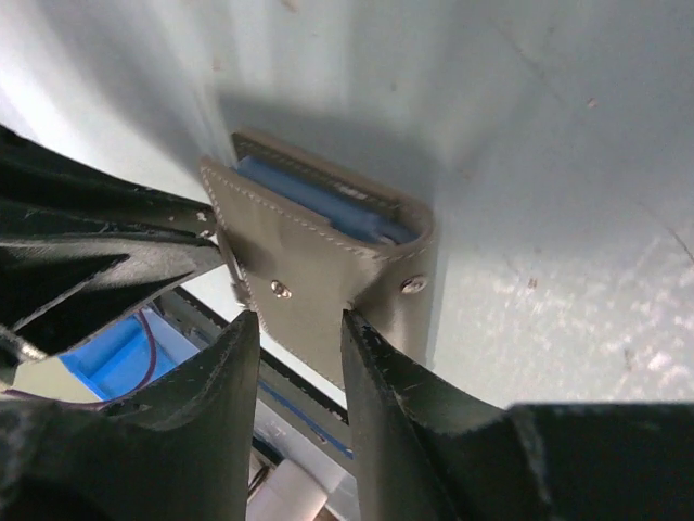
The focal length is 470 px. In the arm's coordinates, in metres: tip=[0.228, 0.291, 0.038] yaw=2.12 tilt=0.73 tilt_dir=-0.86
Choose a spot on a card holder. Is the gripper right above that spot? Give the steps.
Card holder: pixel (325, 236)
Spot straight below the gripper: (315, 301)
Error right in the image ≈ 0.002 m
Error up in the image ≈ 0.038 m
Image right, in the arm's axes = (cos(yaw), sin(yaw)) = (cos(2.12), sin(2.12)) = (-0.522, 0.853)
Image up, in the arm's axes = (-sin(yaw), cos(yaw)) = (-0.853, -0.522)
Move = error right · image right + error up · image up = 0.002 · (-0.522, 0.853) + 0.038 · (-0.853, -0.522) = (-0.033, -0.018) m
Goal = tip + move = (0.228, 0.291) + (-0.033, -0.018) = (0.195, 0.273) m
Length of the move = √((-0.033)² + (-0.018)²) = 0.038 m
Lined up (within 0.02 m)? 0.038 ≥ 0.02, so no
